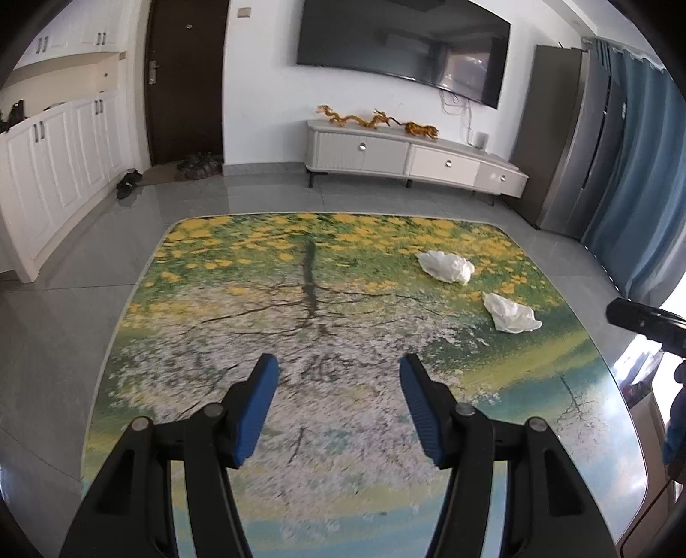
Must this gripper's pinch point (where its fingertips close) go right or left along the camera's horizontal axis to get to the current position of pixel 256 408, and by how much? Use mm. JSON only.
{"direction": "left", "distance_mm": 28}

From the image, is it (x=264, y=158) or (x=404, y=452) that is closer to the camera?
(x=404, y=452)

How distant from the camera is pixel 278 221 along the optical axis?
0.363 meters

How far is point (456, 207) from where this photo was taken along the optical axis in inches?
65.77

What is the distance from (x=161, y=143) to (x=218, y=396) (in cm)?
271.7

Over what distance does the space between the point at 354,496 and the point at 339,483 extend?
13 mm

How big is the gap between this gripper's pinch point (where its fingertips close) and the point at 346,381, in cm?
7.7

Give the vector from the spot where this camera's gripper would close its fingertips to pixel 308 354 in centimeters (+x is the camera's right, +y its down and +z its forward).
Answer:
(-2.6, 1.9, 8.2)

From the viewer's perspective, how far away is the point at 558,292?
316 millimetres

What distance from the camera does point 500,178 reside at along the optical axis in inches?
66.17

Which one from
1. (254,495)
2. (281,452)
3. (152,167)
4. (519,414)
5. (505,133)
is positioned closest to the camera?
(254,495)

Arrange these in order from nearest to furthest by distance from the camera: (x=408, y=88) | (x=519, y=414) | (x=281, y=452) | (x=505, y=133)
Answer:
1. (x=281, y=452)
2. (x=519, y=414)
3. (x=408, y=88)
4. (x=505, y=133)

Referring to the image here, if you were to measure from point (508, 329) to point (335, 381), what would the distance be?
0.196 meters

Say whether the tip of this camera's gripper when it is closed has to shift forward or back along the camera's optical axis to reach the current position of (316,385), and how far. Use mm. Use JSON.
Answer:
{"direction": "forward", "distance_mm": 62}

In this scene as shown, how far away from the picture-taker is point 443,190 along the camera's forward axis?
1.887m

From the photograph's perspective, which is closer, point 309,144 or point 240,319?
point 240,319

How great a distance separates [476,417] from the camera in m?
0.067

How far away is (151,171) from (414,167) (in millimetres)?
2267

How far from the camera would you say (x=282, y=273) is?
0.283m

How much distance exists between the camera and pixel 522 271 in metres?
0.345

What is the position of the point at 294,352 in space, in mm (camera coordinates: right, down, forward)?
(-37, 52, 212)

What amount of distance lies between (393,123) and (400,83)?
326mm

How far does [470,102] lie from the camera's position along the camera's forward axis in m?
1.494

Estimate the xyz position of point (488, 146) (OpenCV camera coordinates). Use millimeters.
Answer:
(1288, -1242, 1775)

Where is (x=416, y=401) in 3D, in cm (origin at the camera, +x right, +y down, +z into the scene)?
(2.8, 4.1, 8.7)

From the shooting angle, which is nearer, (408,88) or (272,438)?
(272,438)
